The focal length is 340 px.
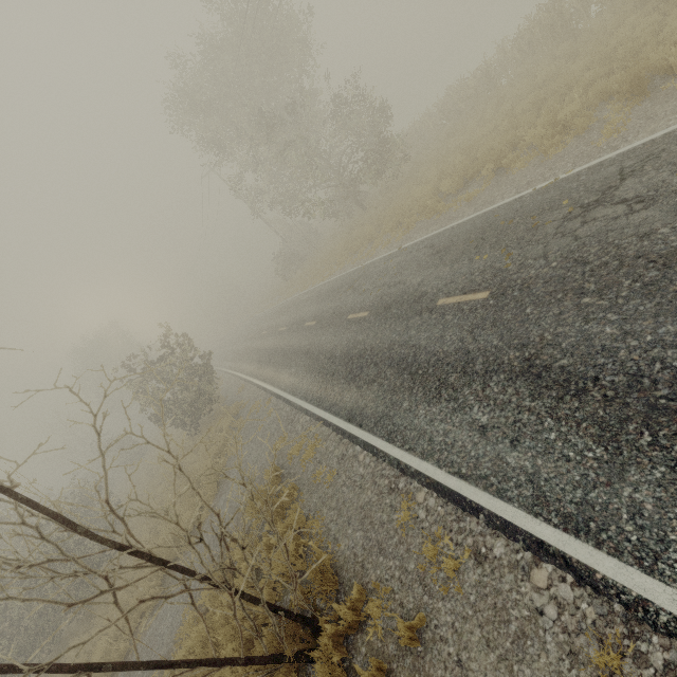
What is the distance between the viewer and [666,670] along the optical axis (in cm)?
258

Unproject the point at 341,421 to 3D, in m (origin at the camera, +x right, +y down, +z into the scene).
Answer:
(0.07, 2.08, 8.48)

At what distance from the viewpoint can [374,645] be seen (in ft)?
14.6

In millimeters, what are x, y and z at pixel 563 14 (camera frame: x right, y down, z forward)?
(8991, -12968, 13539)

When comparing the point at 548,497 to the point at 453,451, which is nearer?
the point at 548,497

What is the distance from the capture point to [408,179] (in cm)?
1998

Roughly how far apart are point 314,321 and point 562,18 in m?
15.9

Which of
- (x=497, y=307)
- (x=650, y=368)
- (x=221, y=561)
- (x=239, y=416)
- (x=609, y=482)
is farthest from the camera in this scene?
(x=239, y=416)

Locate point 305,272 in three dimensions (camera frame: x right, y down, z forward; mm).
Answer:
(-2839, -5634, 28844)

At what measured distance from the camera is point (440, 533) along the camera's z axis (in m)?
4.72

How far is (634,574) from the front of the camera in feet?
9.60

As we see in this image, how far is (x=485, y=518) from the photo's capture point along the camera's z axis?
4297 millimetres

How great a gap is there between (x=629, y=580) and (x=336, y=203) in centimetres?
2773

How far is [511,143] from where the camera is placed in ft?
38.0

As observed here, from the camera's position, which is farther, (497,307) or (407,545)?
(497,307)

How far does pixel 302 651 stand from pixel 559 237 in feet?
26.4

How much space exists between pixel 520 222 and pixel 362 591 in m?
7.92

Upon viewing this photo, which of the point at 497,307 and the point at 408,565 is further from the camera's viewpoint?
the point at 497,307

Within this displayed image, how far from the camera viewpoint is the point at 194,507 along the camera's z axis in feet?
43.8

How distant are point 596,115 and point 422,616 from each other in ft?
38.0

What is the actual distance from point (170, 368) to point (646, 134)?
64.8ft

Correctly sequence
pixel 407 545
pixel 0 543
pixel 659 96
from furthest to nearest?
1. pixel 0 543
2. pixel 659 96
3. pixel 407 545
